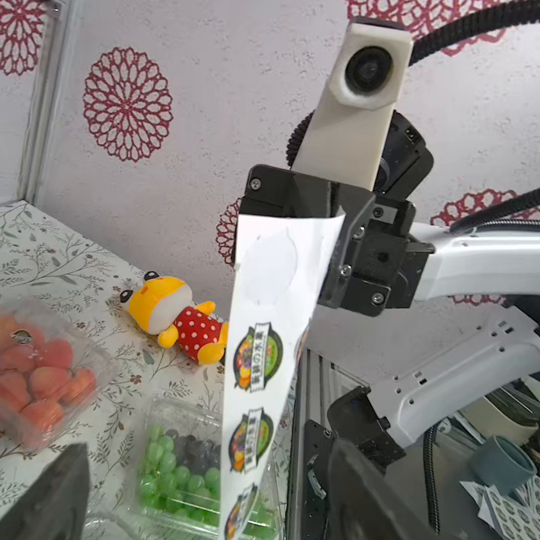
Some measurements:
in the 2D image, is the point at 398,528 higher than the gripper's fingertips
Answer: No
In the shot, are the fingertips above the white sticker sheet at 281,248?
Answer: No
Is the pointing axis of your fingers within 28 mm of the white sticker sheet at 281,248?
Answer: No
